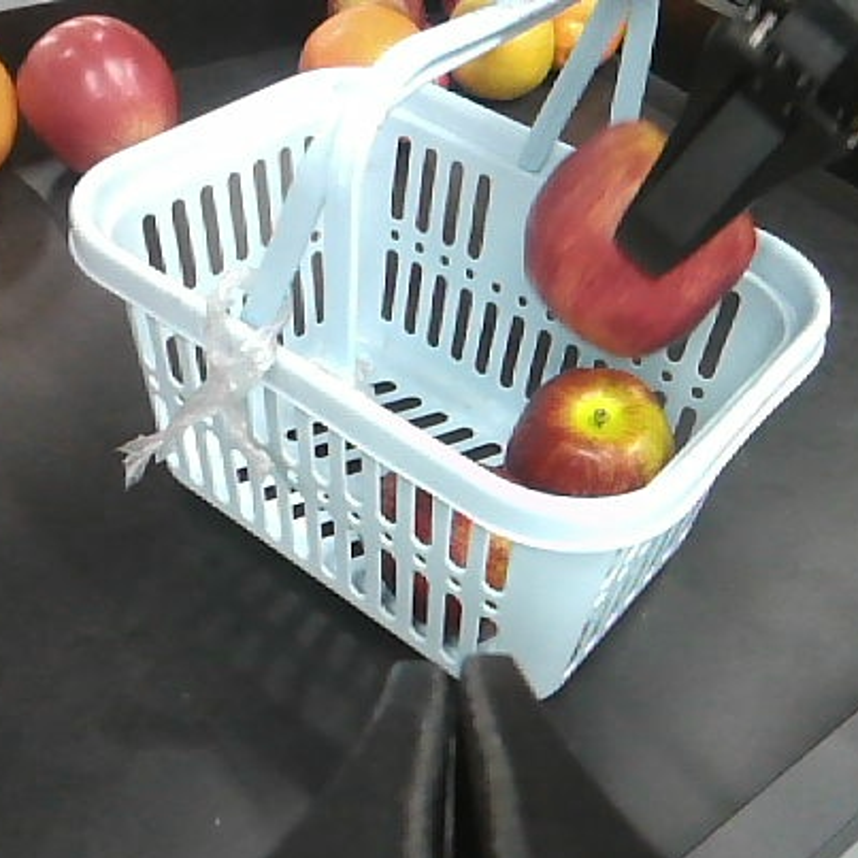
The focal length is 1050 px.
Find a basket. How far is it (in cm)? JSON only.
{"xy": [339, 228], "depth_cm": 31.4}
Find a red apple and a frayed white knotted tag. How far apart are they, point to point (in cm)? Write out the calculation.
Red apple: at (92, 84), depth ≈ 63.3 cm
Frayed white knotted tag: at (235, 363), depth ≈ 34.8 cm
Offset in the image plane ≈ 24.0 cm
Depth offset = 63.3 - 34.8 = 28.5 cm
Total distance = √(offset in the image plane² + depth offset²) = √(24.0² + 28.5²) = 37.3 cm
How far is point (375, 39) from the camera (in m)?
0.696
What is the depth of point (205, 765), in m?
0.411
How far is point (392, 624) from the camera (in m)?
0.444
